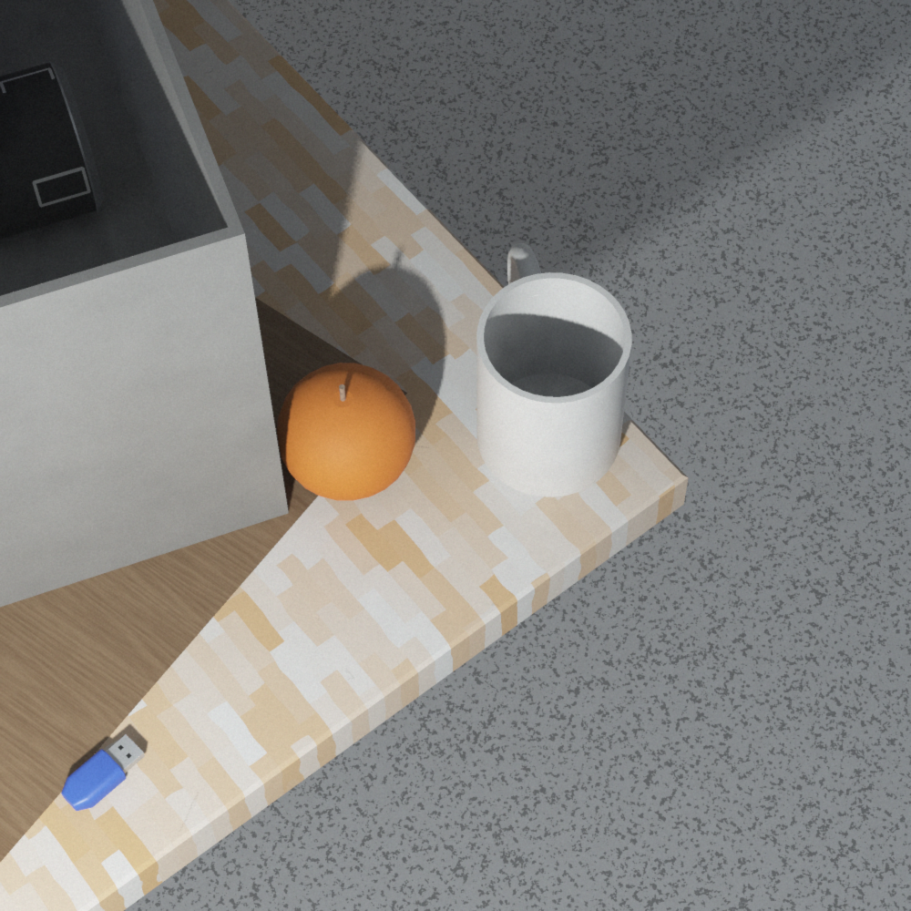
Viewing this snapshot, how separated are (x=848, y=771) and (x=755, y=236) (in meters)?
0.556

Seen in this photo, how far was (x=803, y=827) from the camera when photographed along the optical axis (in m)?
1.851

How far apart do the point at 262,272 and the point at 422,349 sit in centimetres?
9.0

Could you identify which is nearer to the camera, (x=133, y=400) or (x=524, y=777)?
(x=133, y=400)

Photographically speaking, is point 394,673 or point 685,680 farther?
point 685,680

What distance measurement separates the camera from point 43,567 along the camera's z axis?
0.973m

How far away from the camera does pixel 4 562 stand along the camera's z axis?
0.957 meters

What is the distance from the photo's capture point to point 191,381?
2.922 ft

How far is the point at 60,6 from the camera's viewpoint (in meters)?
1.158

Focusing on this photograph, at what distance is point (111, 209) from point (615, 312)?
27.8 centimetres

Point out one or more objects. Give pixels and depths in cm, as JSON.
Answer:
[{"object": "mug", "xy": [550, 359], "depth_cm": 103.2}]

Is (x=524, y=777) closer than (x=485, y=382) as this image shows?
No

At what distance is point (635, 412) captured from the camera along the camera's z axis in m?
2.052

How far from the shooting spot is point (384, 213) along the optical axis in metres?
1.094

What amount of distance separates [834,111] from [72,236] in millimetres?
1297

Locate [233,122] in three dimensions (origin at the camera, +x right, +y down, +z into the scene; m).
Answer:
(-0.113, -0.169, 1.123)

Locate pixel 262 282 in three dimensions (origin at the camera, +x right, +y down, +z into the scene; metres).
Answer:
(-0.094, -0.084, 1.074)

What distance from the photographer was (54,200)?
1.045 m
